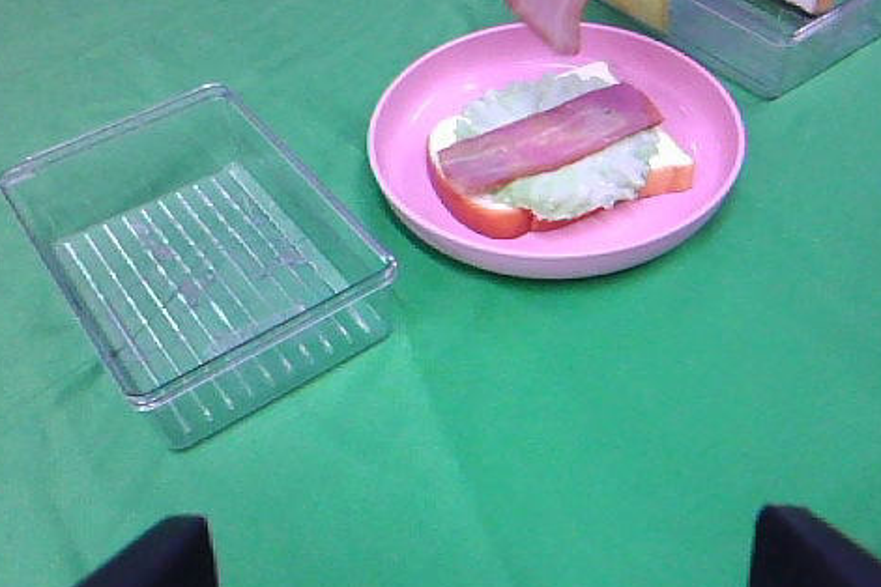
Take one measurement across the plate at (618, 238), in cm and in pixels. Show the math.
Actual span ≈ 20.7 cm
Edges: (369, 150), (743, 150)
Span in pixels = 743 - 369 = 374 px
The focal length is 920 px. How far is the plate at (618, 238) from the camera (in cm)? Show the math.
Depth = focal length * actual span / span in pixels = 920 * 20.7 / 374 = 50.9 cm
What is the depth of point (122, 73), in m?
0.63
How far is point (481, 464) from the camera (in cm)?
41.7
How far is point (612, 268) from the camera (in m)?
0.47
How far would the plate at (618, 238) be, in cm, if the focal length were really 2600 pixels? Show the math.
Depth = focal length * actual span / span in pixels = 2600 * 20.7 / 374 = 143.9 cm
